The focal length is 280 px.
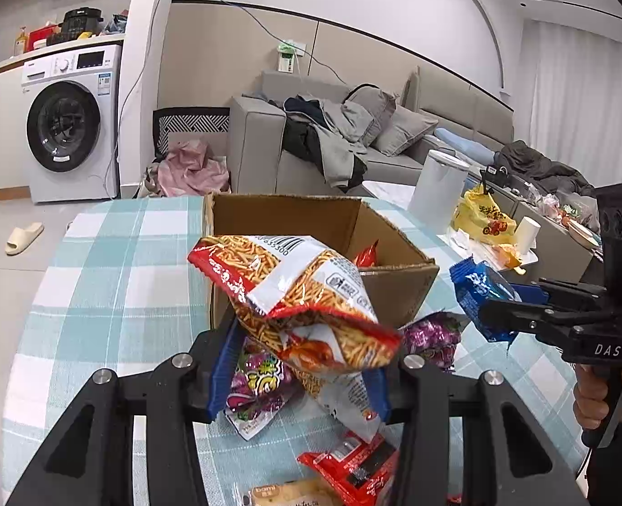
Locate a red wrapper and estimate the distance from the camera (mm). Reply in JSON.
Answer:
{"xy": [351, 472], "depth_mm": 213}

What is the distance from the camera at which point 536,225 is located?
3.468 feet

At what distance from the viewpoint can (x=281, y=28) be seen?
196.2cm

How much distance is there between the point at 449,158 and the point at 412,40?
2.542 metres

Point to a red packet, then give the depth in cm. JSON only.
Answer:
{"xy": [365, 257], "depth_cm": 41.6}

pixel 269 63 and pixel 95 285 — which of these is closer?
pixel 95 285

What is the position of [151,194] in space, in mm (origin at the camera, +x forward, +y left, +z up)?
(1711, 1122, 403)

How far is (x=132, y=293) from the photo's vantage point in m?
0.362

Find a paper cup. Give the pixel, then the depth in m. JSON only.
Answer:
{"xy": [526, 234], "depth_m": 1.088}

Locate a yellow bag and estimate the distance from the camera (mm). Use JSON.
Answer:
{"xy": [483, 218], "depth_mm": 1093}

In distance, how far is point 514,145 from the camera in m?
2.320

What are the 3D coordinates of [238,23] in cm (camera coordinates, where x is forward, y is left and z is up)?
(181.4, 62.7, 203.8)

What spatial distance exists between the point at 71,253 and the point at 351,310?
1.789ft

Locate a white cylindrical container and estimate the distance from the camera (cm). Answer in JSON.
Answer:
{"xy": [437, 186], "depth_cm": 96.5}

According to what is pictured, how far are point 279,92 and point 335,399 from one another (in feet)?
8.361

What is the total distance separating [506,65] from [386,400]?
498.8 centimetres

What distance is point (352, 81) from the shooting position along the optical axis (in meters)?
2.476

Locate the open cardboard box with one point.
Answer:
(396,268)

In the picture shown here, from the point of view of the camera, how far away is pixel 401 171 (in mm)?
2070

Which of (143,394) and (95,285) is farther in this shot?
(95,285)

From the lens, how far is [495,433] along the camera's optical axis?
48 mm

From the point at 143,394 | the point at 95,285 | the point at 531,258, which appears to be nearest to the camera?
the point at 143,394

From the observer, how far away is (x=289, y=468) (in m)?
0.219
